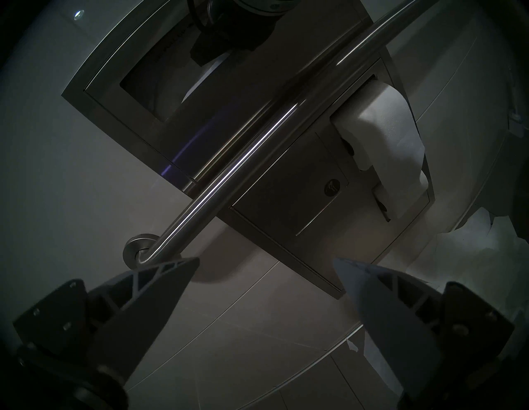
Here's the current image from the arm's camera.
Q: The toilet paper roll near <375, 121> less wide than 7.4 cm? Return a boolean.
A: False
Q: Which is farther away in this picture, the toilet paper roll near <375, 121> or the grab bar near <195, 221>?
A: The toilet paper roll.
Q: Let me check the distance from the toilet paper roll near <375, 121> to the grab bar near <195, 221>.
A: 32.3 cm.
